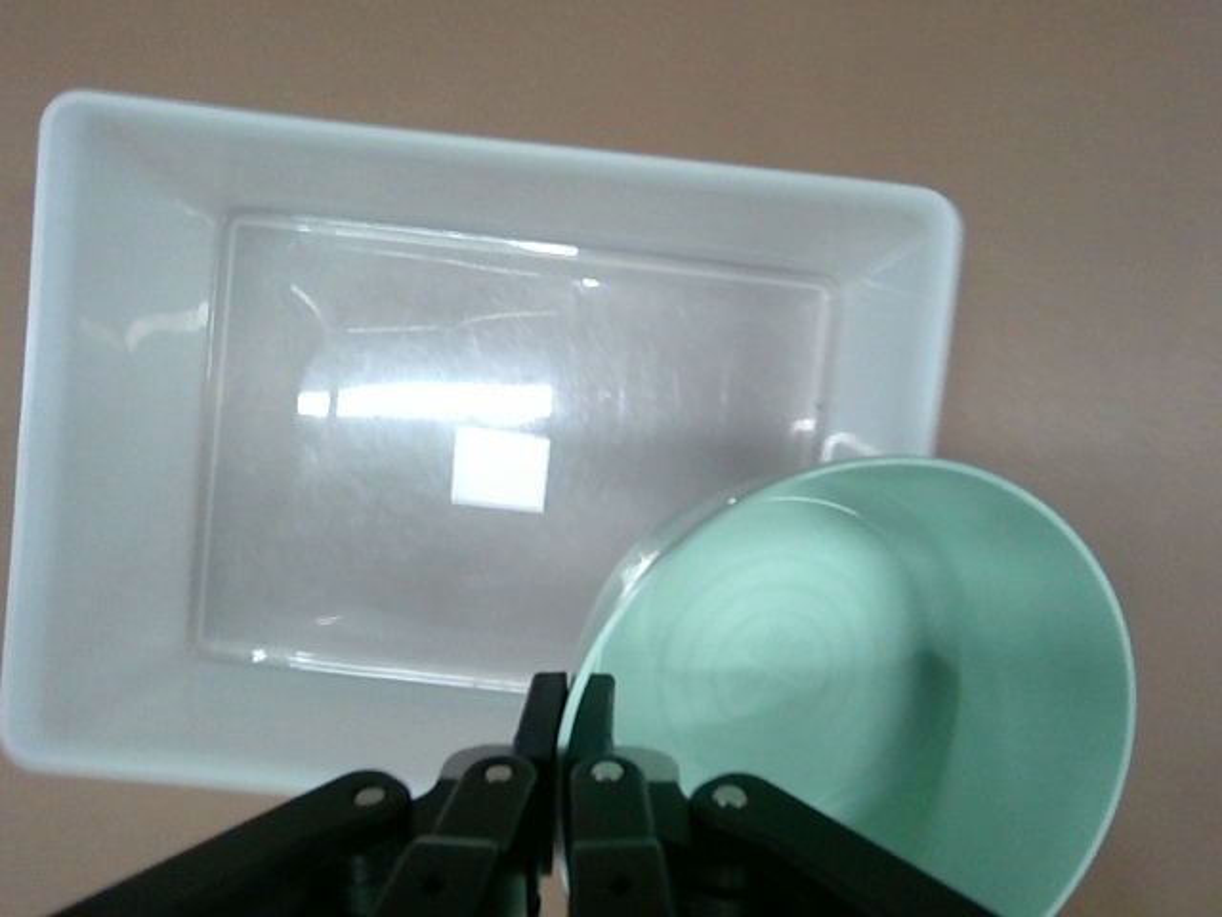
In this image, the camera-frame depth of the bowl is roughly 19.7 cm.
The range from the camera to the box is 29.2 cm.
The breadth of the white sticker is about 4.5 cm.
